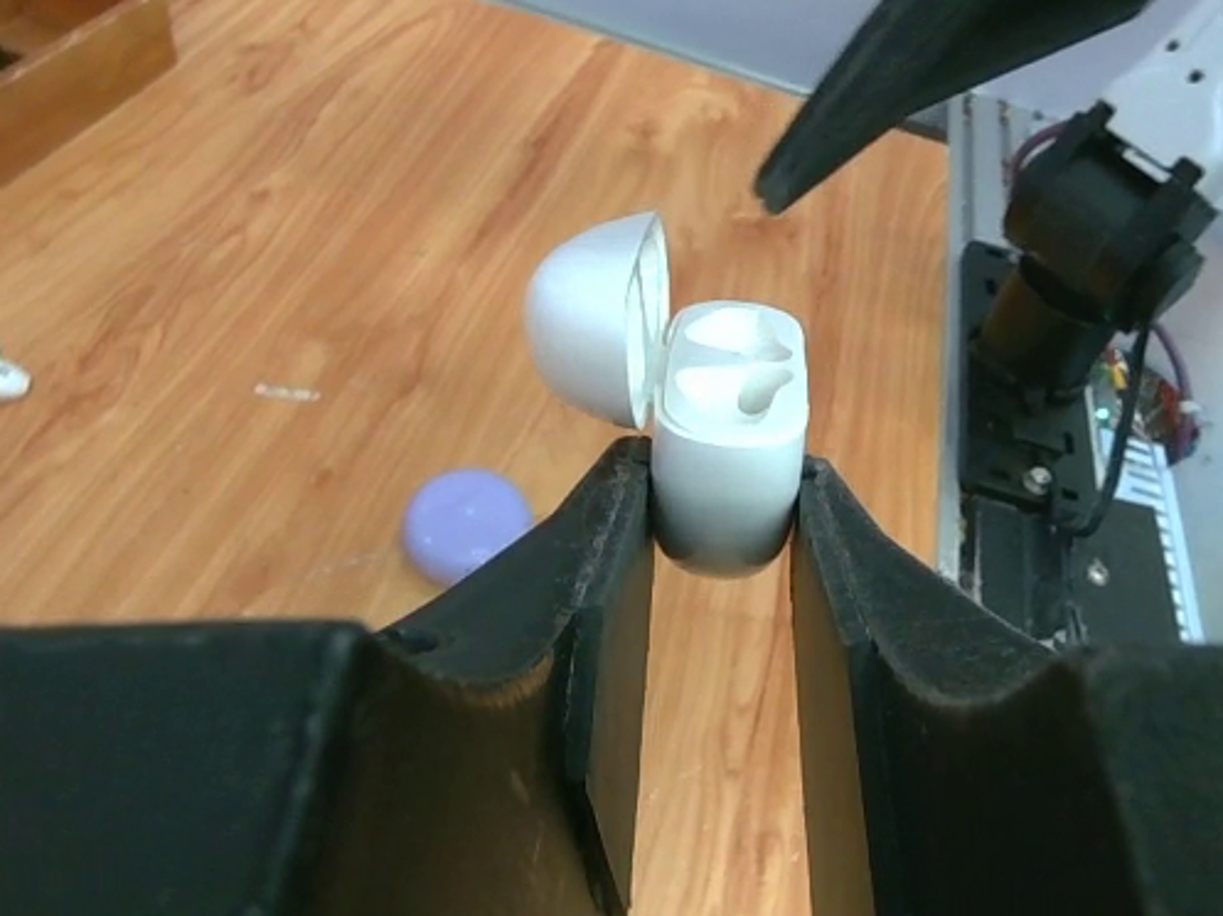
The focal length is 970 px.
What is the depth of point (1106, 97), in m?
0.430
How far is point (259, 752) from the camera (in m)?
0.032
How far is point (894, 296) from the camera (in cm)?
55.7
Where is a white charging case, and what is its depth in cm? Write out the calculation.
Location: (727, 469)
Edge pixels: (587, 233), (789, 517)
Apparent size = sqrt((789 - 587)^2 + (517 - 233)^2) = 349 px
Real size ≈ 4.6 cm
Distance = focal length * real size / apparent size = 970 * 4.6 / 349 = 12.8 cm
